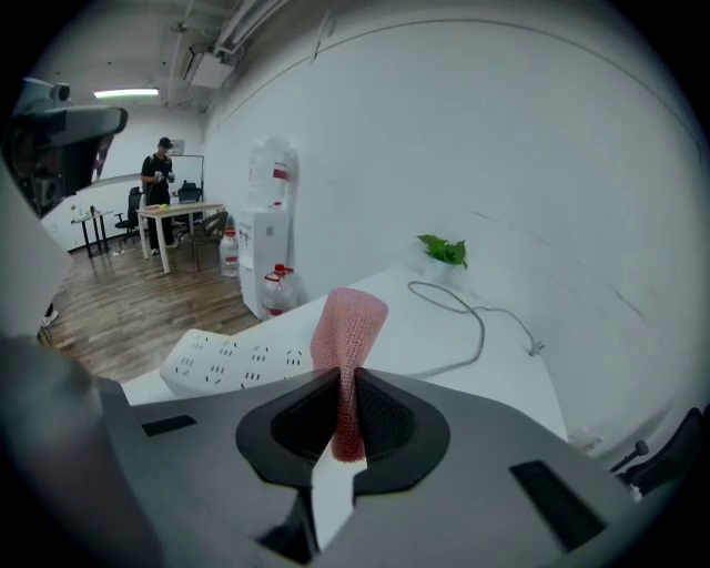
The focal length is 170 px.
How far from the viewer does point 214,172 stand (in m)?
2.05

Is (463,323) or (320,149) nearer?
(463,323)

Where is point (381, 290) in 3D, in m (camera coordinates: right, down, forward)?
(0.080, 0.010, 0.490)

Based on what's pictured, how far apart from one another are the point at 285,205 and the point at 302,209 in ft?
0.56

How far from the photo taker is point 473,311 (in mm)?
488

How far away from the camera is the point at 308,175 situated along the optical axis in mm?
942

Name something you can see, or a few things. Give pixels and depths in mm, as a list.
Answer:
- power strip (239, 361): 166 mm
- cloth (350, 338): 118 mm

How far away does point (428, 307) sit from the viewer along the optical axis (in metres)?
0.45

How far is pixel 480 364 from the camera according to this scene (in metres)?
0.28

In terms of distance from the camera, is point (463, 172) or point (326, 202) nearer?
point (463, 172)

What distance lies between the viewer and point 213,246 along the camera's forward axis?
92.53 inches

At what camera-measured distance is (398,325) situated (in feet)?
1.16

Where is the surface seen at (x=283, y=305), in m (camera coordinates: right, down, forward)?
(-0.486, 0.132, 1.115)

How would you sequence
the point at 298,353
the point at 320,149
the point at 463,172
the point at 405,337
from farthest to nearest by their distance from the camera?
the point at 320,149
the point at 463,172
the point at 405,337
the point at 298,353

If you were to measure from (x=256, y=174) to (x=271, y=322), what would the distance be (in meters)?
1.10

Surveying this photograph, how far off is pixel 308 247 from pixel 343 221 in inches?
13.56

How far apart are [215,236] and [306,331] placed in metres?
2.31

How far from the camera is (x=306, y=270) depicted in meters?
1.18
